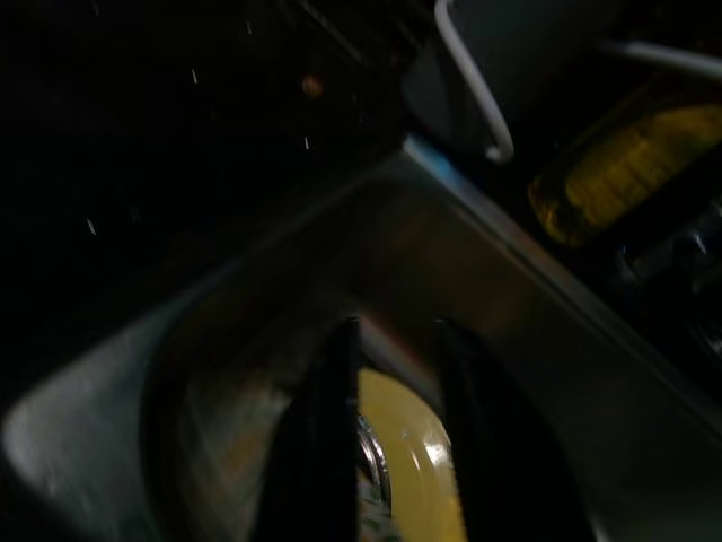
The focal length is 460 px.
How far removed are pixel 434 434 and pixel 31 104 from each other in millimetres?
364

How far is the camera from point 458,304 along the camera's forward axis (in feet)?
1.400

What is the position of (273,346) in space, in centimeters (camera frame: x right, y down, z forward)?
(-7.2, 6.7, 38.1)

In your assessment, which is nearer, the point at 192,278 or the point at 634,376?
the point at 192,278

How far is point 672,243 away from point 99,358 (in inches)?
16.69

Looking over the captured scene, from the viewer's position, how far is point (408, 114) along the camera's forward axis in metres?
0.399

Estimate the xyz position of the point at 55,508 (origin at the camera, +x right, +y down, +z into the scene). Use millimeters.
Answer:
(-88, 70, 132)

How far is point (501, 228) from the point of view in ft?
1.306

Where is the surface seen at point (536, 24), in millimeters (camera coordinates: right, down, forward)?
(123, -168, 323)

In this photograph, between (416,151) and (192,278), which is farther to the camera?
(416,151)

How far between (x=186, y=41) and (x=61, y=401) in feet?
0.717

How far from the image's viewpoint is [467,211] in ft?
1.300

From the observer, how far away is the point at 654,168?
360mm

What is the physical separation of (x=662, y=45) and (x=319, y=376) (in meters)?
0.385

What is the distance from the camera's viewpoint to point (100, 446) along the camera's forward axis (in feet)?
0.488

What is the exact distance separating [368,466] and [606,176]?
1.002ft

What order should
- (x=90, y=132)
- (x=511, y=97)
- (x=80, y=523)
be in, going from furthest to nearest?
(x=511, y=97)
(x=90, y=132)
(x=80, y=523)

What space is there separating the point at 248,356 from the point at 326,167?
0.538 feet

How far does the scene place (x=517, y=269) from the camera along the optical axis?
0.400 meters

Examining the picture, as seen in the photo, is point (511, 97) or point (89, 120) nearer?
point (89, 120)

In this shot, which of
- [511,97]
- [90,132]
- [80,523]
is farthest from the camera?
[511,97]

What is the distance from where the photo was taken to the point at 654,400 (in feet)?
1.289

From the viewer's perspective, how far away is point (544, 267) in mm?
400
